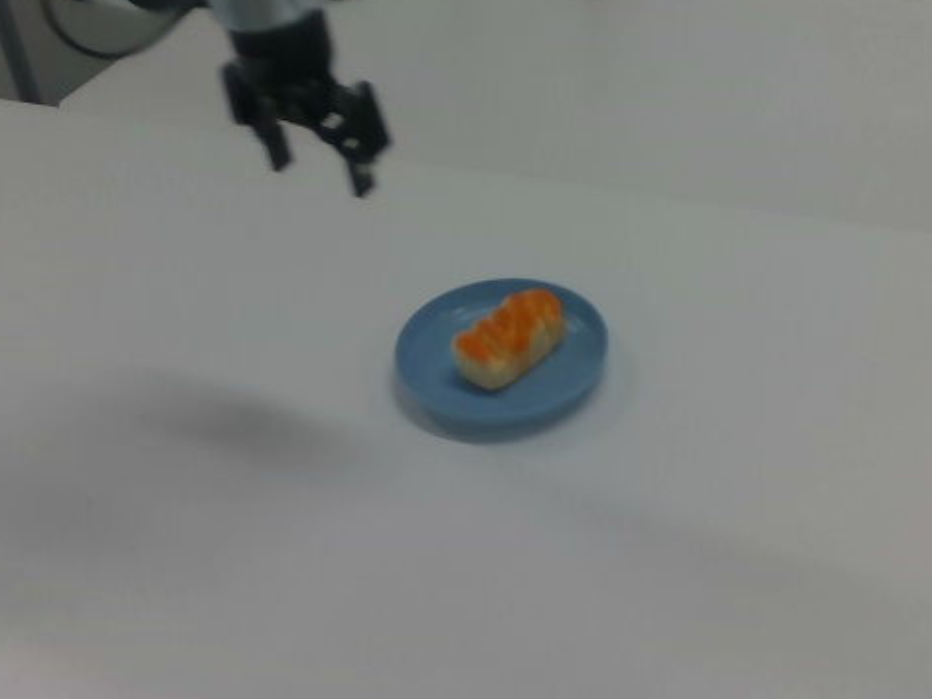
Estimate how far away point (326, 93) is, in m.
0.91
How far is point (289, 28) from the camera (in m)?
0.87
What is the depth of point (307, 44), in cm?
88.0
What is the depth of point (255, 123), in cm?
98.1
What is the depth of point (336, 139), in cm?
92.5
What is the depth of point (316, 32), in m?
0.89
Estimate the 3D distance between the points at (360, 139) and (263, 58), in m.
0.10
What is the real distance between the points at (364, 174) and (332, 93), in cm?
7.4
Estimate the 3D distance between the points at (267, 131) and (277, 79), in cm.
10.8
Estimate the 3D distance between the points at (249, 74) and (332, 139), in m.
0.08
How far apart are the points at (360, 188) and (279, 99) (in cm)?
9.5
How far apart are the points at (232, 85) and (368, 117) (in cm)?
13.2
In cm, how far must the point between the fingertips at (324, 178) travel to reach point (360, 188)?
5.0
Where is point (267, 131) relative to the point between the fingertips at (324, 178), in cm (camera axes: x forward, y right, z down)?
-0.4, -4.7, -3.9
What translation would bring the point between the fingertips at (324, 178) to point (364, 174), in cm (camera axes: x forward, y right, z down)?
-5.0, 3.5, -0.1
